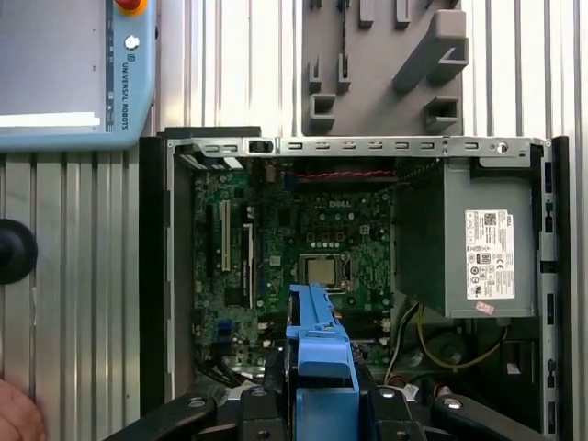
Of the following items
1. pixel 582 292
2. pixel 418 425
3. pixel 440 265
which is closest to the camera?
pixel 418 425

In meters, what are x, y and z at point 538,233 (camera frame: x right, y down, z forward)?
(0.210, 0.007, 0.308)

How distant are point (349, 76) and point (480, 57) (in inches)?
7.05

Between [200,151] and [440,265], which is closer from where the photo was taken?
[200,151]

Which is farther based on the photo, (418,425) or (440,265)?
(440,265)

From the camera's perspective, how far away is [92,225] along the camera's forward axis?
0.467 metres

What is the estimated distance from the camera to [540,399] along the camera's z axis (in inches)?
12.11

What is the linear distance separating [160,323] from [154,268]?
45 millimetres

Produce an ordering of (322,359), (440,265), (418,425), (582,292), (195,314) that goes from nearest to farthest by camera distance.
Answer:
(418,425) → (322,359) → (440,265) → (195,314) → (582,292)

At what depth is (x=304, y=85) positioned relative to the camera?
0.466m

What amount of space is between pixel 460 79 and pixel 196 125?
35.0 centimetres

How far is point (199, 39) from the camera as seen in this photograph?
1.543 feet

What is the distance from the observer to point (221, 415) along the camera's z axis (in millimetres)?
109

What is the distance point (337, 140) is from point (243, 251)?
0.156 meters

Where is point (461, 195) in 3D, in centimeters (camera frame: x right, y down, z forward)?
(14.7, -2.6, 31.5)

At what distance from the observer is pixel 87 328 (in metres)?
0.467

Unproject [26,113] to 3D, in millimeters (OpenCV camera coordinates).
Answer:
(-324, -137, 438)

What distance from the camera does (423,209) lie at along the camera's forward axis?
1.204 feet

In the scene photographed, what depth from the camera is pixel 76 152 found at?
466 mm

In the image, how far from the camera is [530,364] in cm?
31.3

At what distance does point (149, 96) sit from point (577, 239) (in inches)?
22.55

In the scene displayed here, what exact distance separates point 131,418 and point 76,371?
9.4 centimetres

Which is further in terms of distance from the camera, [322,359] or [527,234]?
[527,234]
